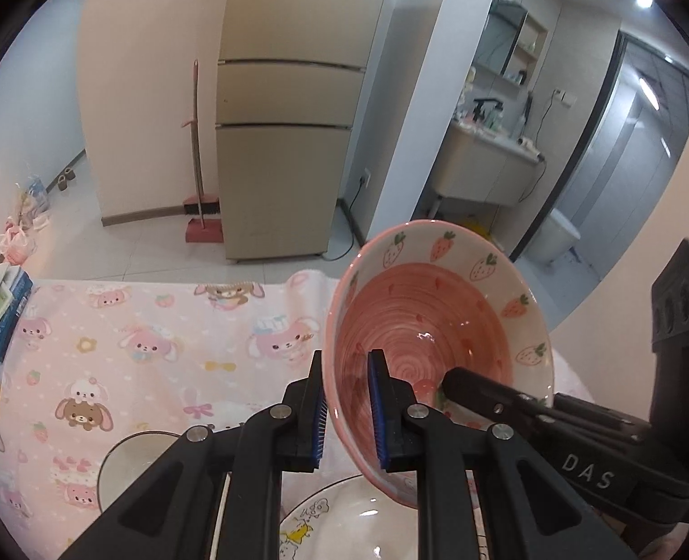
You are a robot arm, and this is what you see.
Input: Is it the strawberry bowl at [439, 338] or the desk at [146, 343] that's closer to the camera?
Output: strawberry bowl
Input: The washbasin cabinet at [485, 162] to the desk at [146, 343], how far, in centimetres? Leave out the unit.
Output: 161.3
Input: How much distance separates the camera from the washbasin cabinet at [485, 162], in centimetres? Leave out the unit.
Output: 129.3
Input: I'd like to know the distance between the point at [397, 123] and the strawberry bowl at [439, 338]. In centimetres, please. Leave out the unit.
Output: 123.0
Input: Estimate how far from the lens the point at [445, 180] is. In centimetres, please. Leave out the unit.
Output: 138.6
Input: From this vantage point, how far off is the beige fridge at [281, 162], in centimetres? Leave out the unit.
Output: 99.2
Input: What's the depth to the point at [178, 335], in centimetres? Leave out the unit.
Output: 27.7
